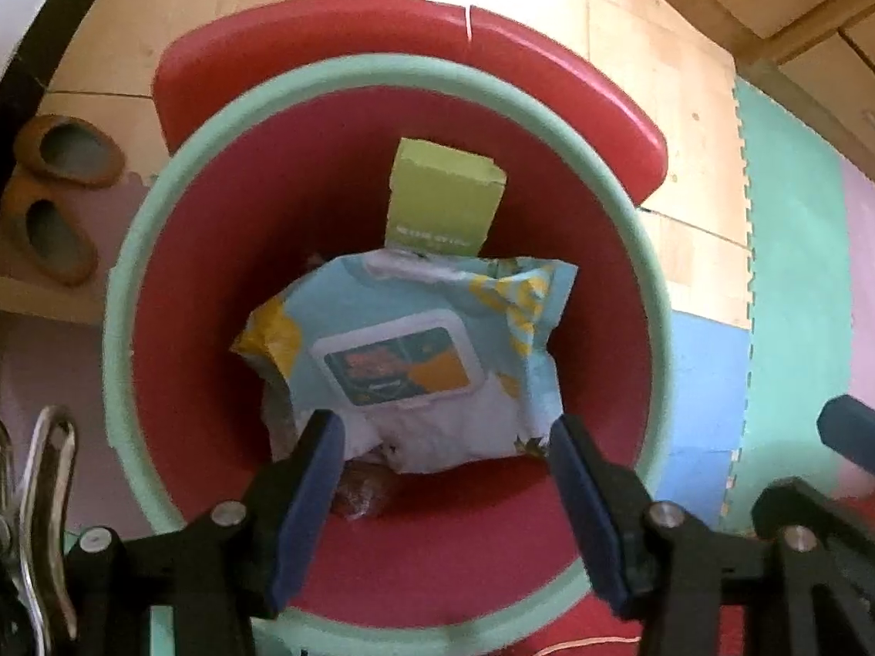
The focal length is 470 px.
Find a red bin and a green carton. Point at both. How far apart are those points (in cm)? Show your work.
Red bin: pixel (217, 267), depth ≈ 22.4 cm
Green carton: pixel (444, 198), depth ≈ 22.6 cm
Difference in the image plane ≈ 12.2 cm
Depth difference = 22.6 − 22.4 = 0.2 cm
Straight-line distance = √(difference in the image plane² + depth difference²) = √(12.2² + 0.2²) = 12.2 cm
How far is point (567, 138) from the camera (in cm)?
20.2
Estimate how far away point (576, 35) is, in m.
0.814
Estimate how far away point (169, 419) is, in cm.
17.6
